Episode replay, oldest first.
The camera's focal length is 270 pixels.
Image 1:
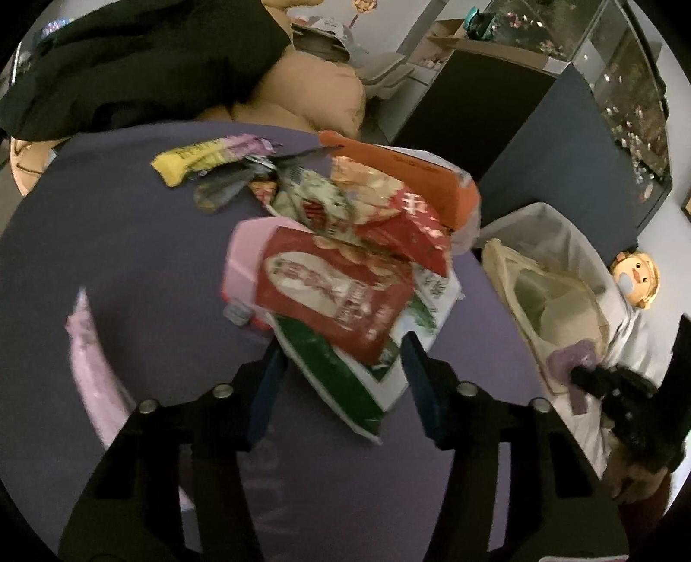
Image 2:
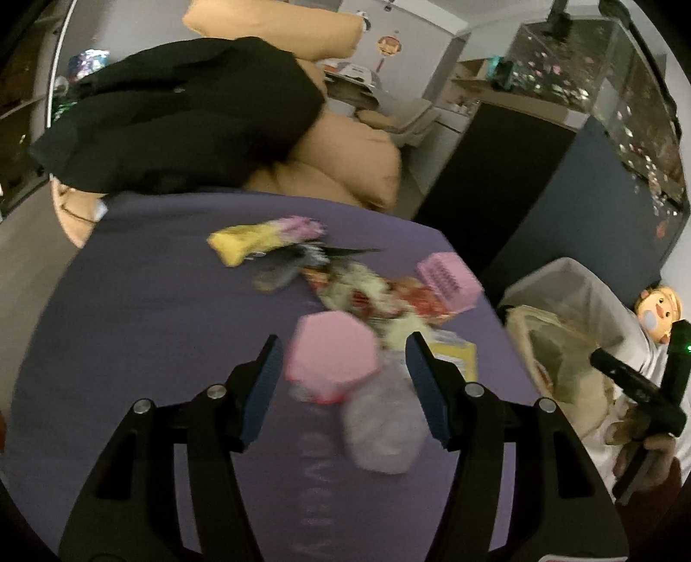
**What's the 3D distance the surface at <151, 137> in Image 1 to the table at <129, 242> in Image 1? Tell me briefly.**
approx 17.2 centimeters

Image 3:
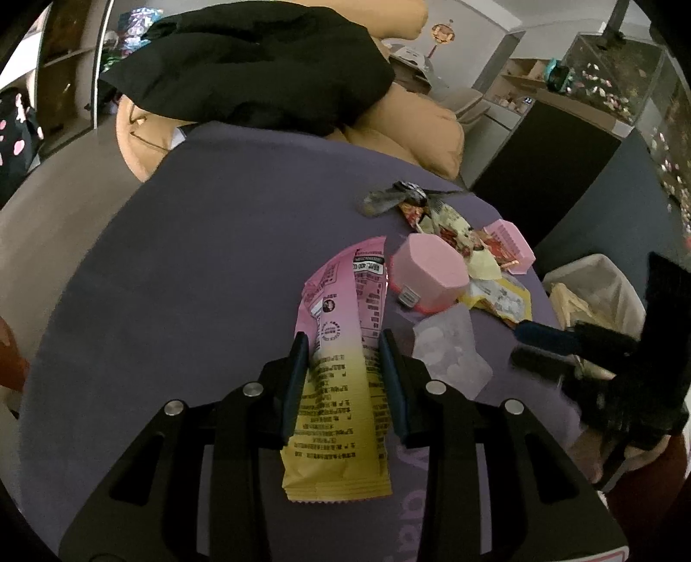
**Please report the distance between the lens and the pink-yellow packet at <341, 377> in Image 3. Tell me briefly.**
About 9.7 centimeters.

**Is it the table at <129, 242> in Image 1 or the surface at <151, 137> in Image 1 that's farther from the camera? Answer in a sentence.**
The surface at <151, 137> in Image 1, it's more distant.

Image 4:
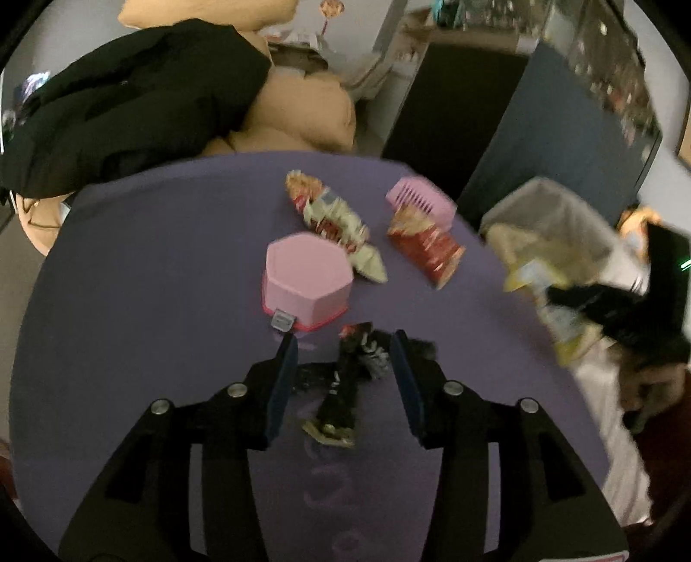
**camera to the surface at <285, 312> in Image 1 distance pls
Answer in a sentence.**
That's 10.8 centimeters.

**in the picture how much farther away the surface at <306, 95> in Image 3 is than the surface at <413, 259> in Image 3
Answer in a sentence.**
The gap is 12.8 centimeters.

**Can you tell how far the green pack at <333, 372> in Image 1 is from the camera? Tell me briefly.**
10.9 centimeters.

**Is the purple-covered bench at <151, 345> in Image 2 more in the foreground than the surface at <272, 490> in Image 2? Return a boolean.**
False

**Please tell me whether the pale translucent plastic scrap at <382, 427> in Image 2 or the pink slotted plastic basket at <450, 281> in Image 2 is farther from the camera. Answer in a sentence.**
The pink slotted plastic basket is further.

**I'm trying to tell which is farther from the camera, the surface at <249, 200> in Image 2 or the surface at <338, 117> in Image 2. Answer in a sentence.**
The surface at <338, 117> in Image 2, it's more distant.

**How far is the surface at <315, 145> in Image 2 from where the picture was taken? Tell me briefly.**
About 53.7 centimeters from the camera.

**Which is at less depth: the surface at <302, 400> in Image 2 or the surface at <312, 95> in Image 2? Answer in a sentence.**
The closer one is the surface at <302, 400> in Image 2.

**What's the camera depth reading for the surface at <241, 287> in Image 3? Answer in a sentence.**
It's 16.6 centimeters away.

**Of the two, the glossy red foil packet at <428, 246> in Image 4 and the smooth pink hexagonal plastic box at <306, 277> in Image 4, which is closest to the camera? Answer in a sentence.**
The closer one is the smooth pink hexagonal plastic box.

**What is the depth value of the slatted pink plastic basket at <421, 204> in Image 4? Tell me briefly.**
Estimated at 29.7 centimeters.

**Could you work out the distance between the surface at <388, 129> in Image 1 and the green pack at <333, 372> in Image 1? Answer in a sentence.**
I get 292.7 centimeters.

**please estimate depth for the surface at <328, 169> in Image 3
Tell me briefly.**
Around 30.5 centimeters.

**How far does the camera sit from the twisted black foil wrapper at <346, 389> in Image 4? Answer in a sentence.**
The depth is 13.3 centimeters.

